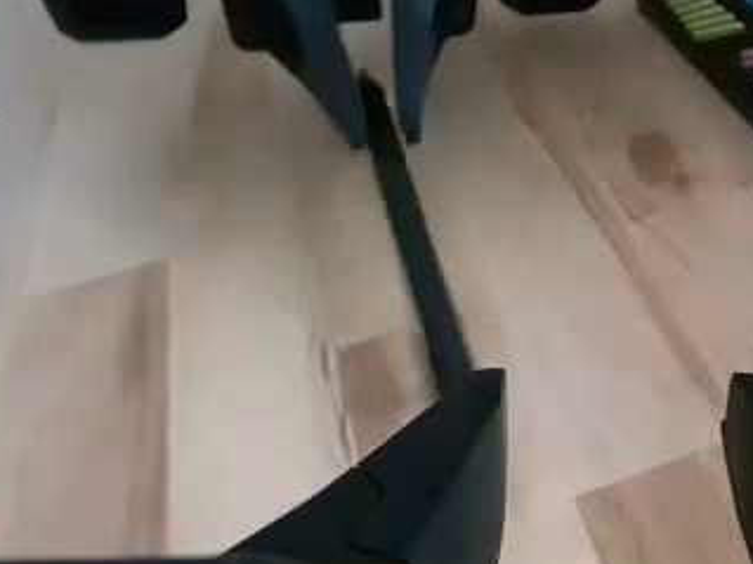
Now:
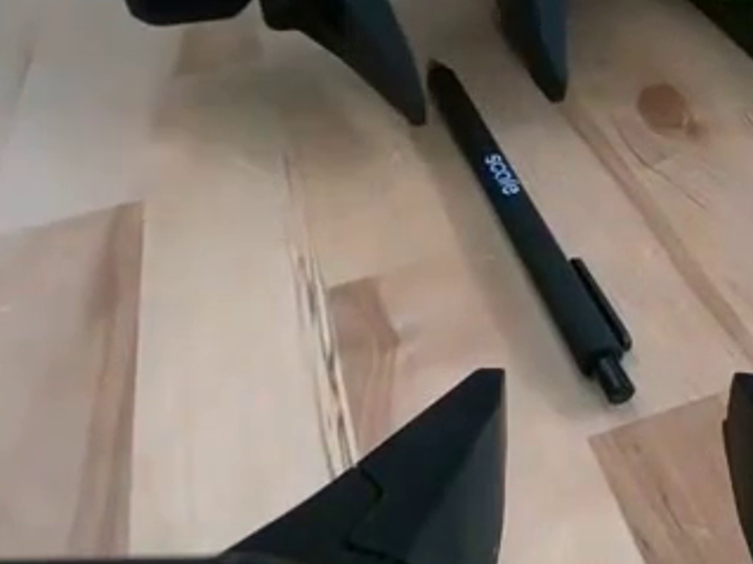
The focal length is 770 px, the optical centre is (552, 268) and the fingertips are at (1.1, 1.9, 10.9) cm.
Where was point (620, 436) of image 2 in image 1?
[604, 495]
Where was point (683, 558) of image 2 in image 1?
out of view
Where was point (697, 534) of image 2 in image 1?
out of view
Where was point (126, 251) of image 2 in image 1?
[155, 313]
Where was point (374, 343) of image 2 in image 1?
[381, 404]
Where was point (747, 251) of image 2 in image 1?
[726, 309]
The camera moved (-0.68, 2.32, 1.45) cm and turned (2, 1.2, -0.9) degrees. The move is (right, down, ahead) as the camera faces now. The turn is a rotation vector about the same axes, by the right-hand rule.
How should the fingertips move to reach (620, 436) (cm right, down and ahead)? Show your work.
Match in image 1: (604, 495)
Lens distortion: small
Without the rotation = (604, 495) rotated by (-2, -1.2, 0.9) degrees = (584, 525)
Shift in y = 525 − 436 = 89 px
Pixels from centre = 525 − 268 = 257 px
Depth = (focal length × move down − pixels from centre × move ahead) ÷ shift = (770 × 2.32 − 257 × 1.45) ÷ 89 = (1786.4 − 372.65) ÷ 89 = 1413.75 ÷ 89 = 15.9 cm
Right of the camera = (x − centre x) × depth ÷ focal length = (620 − 552) × 15.9 ÷ 770 = 1.4 cm
Down from the camera = (y − centre y) × depth ÷ focal length = (436 − 268) × 15.9 ÷ 770 = 3.5 cm
Offset = (right, down, depth) − fingertips = (1.4, 3.5, 15.9) − (1.1, 1.9, 10.9) = (0.3, 1.6, 5.0) cm
Between the fingers? no
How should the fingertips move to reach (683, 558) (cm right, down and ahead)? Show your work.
Match in image 1: out of view, so can't triangulate
Estimated depth ≈ 13.5 cm
Right of the camera = (x − centre x) × depth ÷ focal length = (683 − 552) × 13.5 ÷ 770 = 2.3 cm
Down from the camera = (y − centre y) × depth ÷ focal length = (558 − 268) × 13.5 ÷ 770 = 5.1 cm
Offset = (right, down, depth) − fingertips = (2.3, 5.1, 13.5) − (1.1, 1.9, 10.9) = (1.2, 3.2, 2.6) cm
Between the fingers? no
